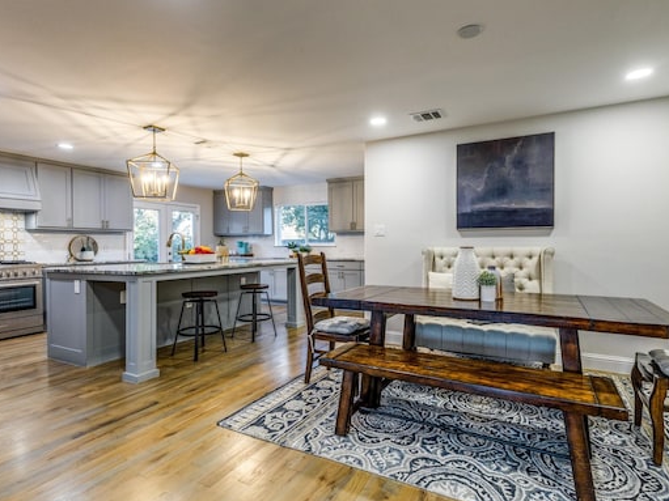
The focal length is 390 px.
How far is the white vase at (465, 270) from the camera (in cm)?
248.6
